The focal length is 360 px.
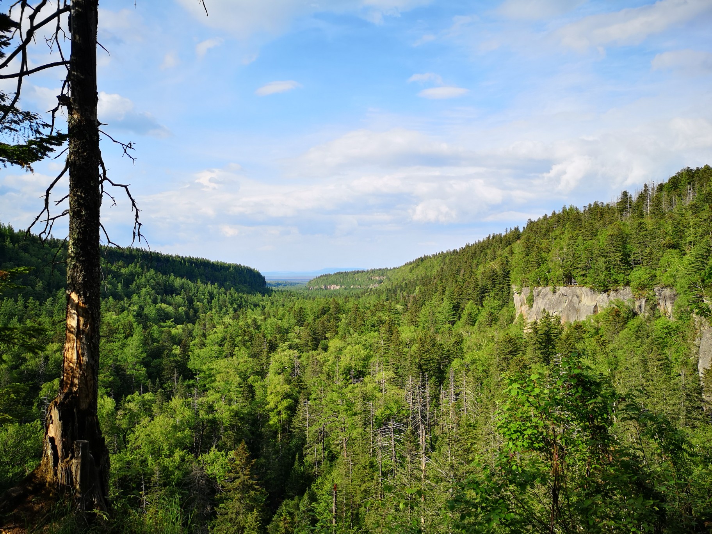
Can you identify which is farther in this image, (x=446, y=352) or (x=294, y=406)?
(x=446, y=352)

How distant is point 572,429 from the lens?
528 cm

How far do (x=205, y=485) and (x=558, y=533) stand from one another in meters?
29.8

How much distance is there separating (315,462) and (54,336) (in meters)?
49.5

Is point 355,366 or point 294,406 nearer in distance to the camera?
point 294,406

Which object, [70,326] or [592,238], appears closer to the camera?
[70,326]

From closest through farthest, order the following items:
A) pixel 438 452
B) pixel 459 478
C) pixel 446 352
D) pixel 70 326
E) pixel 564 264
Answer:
pixel 70 326 → pixel 459 478 → pixel 438 452 → pixel 446 352 → pixel 564 264

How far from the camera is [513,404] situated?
5336 mm

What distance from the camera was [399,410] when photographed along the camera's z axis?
124 feet

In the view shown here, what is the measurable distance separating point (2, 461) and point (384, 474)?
2610 cm

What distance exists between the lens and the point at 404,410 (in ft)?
118

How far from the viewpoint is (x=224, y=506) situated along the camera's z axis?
24.7 meters

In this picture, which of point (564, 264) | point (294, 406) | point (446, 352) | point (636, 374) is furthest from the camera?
point (564, 264)

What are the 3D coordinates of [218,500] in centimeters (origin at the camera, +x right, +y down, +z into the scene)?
(-1139, 1935, 2992)

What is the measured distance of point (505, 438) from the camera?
5605 mm

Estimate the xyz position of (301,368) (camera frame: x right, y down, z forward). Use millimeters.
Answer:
(-8618, 15918, 56781)

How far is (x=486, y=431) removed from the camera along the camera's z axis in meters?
26.9

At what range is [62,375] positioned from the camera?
4773 mm

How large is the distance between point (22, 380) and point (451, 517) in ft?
197

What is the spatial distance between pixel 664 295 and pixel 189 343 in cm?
7910

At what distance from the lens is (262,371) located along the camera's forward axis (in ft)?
188

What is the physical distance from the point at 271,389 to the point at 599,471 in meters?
45.8

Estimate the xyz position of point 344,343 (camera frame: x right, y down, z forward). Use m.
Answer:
(-2.09, 13.47, 63.44)
